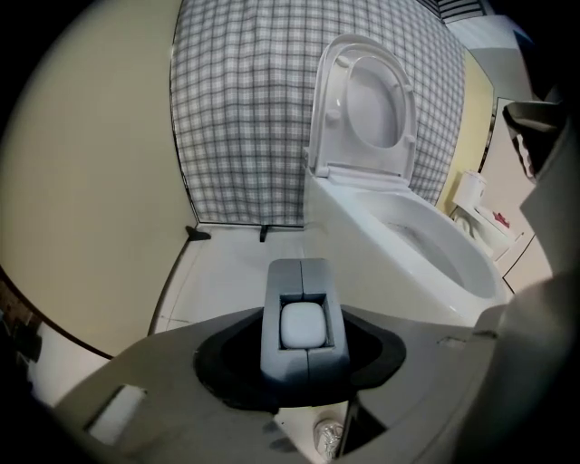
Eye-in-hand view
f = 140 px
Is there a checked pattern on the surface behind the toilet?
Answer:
Yes, there is.
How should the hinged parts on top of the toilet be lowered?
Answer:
Slowly and gently, without slamming.
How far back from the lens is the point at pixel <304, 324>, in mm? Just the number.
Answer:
66
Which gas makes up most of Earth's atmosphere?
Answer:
Nitrogen.
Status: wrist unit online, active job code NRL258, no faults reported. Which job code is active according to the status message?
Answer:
The active job code is NRL258.
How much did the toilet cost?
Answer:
The photo can't tell me that.
